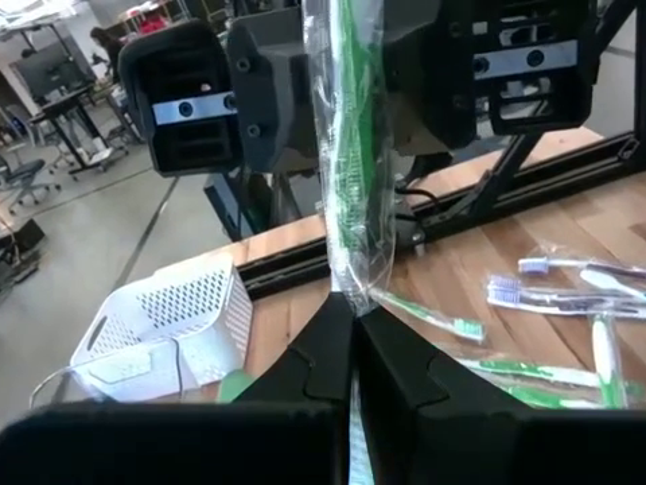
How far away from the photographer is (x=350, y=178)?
0.10 m

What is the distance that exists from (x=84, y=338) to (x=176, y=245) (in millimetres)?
2569

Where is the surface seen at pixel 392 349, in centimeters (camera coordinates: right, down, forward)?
(1.2, 1.9, 7.6)

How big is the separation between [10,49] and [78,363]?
5621 mm

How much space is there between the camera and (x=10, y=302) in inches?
126.64

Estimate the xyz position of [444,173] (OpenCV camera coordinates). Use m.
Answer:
(0.194, -0.110, 0.701)

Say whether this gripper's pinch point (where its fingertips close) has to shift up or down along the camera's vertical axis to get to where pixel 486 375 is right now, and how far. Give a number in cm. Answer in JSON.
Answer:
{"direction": "down", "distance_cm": 9.8}

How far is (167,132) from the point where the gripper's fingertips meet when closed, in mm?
133

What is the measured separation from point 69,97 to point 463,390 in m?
5.97

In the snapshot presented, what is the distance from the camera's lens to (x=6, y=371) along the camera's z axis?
7.978 feet

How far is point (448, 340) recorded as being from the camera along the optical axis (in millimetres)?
435

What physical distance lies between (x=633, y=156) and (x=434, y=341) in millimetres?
351

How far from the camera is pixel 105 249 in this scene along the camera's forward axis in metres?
3.39

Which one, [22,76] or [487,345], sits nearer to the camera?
[487,345]

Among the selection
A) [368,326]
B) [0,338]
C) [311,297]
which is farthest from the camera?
[0,338]

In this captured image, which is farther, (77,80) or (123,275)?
(77,80)

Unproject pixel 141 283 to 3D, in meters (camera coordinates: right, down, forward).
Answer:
(-0.252, 0.057, 0.596)

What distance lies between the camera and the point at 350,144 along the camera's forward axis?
0.10 m

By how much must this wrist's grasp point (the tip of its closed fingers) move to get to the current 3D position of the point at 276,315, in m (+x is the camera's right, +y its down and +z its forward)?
(-0.068, 0.076, 0.461)

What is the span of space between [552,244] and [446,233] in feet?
0.42

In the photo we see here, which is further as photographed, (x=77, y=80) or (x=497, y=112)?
(x=77, y=80)

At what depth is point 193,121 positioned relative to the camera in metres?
0.19

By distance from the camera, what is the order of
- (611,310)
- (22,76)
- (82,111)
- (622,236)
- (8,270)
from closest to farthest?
(611,310)
(622,236)
(8,270)
(22,76)
(82,111)

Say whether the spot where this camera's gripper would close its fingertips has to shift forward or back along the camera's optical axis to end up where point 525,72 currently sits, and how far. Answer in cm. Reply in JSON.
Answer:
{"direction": "forward", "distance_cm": 6.2}

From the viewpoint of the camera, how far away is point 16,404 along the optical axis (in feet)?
6.99

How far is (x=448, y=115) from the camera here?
16.8 centimetres

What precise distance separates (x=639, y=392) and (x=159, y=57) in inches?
15.57
